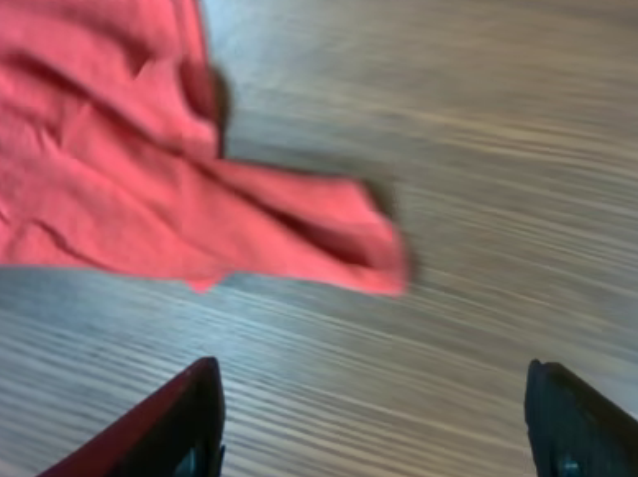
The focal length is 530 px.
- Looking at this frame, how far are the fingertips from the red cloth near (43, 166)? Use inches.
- approximately 8.1 inches
